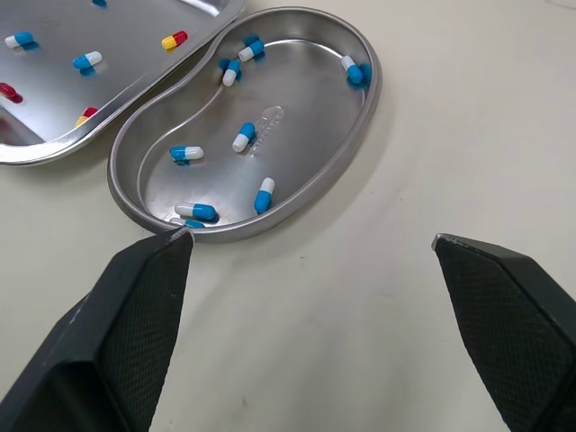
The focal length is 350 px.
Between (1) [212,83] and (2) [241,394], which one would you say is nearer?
(2) [241,394]

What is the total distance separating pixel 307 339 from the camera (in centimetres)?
16.1

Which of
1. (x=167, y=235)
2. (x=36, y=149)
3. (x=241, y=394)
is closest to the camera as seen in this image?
(x=167, y=235)

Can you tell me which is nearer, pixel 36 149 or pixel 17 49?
pixel 36 149

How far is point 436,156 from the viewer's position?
20.7 cm

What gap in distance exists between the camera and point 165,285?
7.8 cm

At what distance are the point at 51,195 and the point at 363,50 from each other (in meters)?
0.21

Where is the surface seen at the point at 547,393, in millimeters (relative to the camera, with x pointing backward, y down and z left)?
(-61, 31, -45)

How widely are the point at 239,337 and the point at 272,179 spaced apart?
0.278ft

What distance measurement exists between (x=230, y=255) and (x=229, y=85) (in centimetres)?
12.0

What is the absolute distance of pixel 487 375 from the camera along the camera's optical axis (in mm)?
77

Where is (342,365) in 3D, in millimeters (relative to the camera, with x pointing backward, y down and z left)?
(-154, 65, -24)

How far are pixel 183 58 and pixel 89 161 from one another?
87mm

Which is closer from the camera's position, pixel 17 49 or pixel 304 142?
pixel 304 142

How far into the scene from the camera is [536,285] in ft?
0.22

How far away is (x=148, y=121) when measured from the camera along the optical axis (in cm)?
20.6

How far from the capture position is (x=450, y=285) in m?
0.10

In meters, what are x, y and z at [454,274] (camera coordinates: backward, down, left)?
(-0.092, 0.015, -0.044)

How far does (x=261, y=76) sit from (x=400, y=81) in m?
0.09

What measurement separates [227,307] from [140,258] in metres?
0.11

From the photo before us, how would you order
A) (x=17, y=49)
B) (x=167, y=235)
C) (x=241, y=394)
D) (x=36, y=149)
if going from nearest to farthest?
(x=167, y=235)
(x=241, y=394)
(x=36, y=149)
(x=17, y=49)

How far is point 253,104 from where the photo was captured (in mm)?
231

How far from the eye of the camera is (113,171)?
7.28 inches
